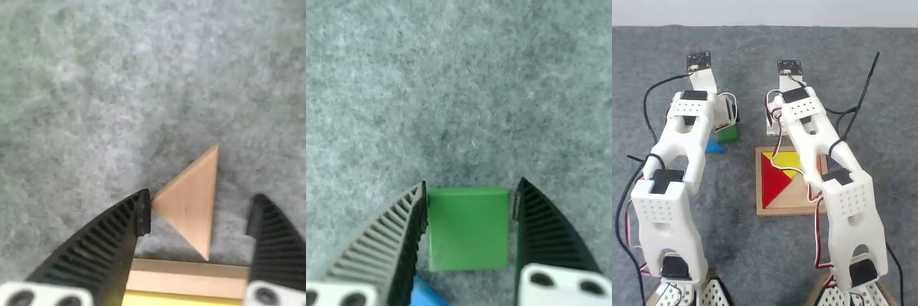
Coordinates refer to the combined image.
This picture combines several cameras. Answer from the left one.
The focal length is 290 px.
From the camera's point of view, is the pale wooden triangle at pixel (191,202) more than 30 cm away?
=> No.
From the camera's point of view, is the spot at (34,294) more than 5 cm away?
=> Yes.
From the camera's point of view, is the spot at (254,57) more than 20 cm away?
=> No.
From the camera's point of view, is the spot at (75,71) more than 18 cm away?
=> No.
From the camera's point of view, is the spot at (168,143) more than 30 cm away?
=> No.
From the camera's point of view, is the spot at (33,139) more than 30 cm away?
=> No.
